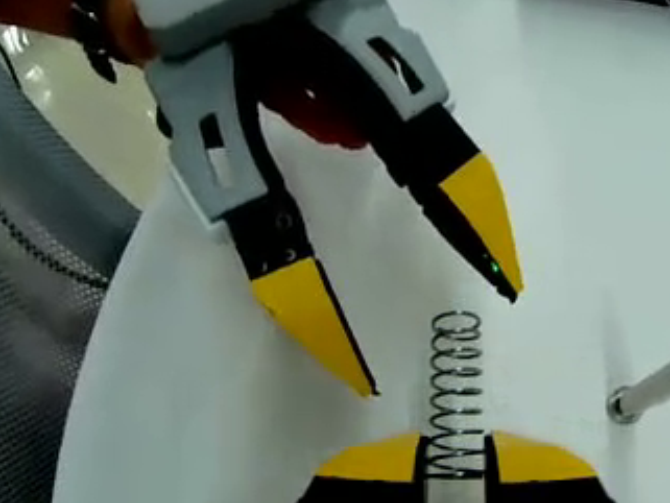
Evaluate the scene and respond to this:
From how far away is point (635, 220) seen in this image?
192 mm

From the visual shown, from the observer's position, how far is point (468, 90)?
0.862 feet

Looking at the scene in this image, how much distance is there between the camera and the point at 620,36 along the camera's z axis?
28.8 centimetres

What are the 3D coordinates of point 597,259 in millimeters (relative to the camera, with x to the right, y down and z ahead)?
(126, 5, 185)

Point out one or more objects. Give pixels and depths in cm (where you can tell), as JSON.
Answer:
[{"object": "pin", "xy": [658, 385], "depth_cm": 11.2}, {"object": "spring", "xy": [449, 389]}]

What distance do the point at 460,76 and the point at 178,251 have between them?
20.9 centimetres

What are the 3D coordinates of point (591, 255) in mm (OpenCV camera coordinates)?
(123, 3, 187)

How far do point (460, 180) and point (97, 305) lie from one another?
0.771ft

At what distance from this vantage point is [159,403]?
7.18 inches

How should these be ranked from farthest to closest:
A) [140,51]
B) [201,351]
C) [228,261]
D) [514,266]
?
[228,261], [201,351], [140,51], [514,266]

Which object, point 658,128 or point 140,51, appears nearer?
point 140,51

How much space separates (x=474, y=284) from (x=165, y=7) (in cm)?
16.5

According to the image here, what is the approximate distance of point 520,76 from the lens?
266mm

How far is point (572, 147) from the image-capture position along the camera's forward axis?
22.6 centimetres

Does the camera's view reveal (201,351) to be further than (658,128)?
No

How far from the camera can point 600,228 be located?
194 millimetres

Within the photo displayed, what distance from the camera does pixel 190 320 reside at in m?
0.202

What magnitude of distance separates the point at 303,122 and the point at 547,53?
215 millimetres
